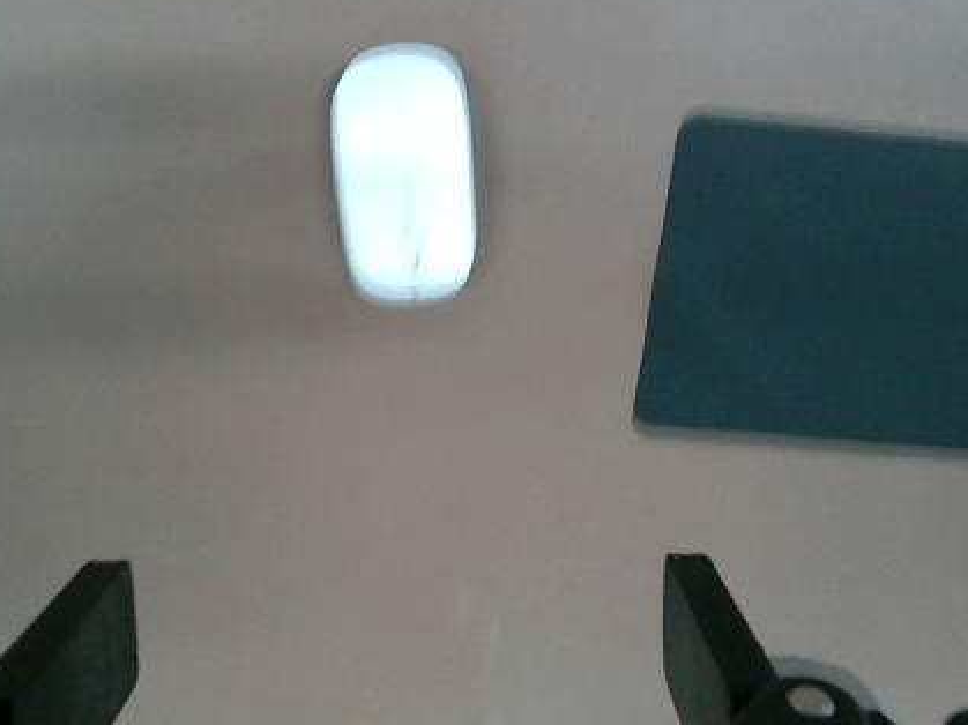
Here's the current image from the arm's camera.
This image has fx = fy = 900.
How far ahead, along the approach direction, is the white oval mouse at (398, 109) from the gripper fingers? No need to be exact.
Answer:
9 in.
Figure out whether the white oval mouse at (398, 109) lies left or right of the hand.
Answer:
Left.
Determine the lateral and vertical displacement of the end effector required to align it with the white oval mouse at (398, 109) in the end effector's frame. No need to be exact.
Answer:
Left 1 in, then up 4 in.
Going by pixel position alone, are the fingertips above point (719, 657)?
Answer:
Yes.
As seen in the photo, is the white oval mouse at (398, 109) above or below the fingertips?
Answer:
Above.
